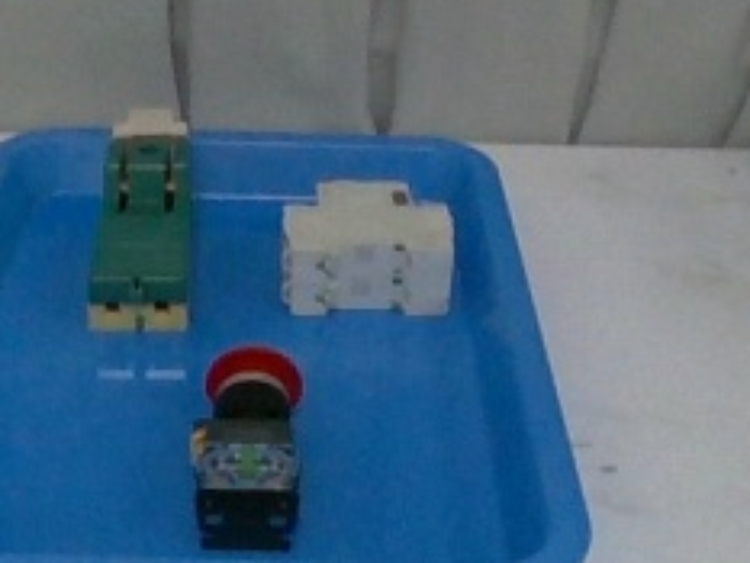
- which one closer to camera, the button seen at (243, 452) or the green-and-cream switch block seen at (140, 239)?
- the button
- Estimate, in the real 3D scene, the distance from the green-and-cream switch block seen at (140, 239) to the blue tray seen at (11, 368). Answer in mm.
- 87 mm
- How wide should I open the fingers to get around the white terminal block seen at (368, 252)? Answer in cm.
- 7.6 cm
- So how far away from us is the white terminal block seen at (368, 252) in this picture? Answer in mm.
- 582 mm
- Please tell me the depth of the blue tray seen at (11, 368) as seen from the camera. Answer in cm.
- 55.3 cm
